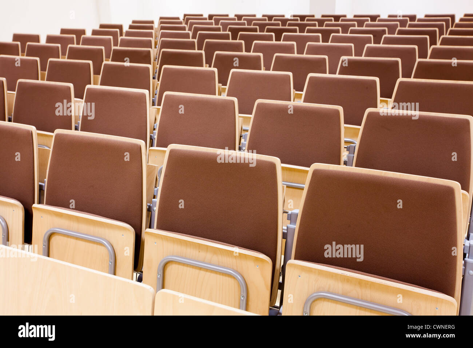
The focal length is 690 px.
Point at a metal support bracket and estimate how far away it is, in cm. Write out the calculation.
Position in the image: (352, 302)
Endpoints: (307, 297), (410, 314)
Span in pixels = sqrt((410 - 307)**2 + (314 - 297)**2) = 104 px
True span ~ 26.0 cm
Depth = focal length * true span / span in pixels = 690 * 26.0 / 104 = 172.5 cm
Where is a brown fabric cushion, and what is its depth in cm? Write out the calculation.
Position in the image: (382, 226)
Endpoints: (304, 203), (456, 245)
Span in pixels = sqrt((456 - 304)**2 + (245 - 203)**2) = 158 px
True span ~ 42.0 cm
Depth = focal length * true span / span in pixels = 690 * 42.0 / 158 = 183.4 cm
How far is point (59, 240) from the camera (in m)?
2.171
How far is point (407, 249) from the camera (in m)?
1.821
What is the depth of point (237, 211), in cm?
202.2
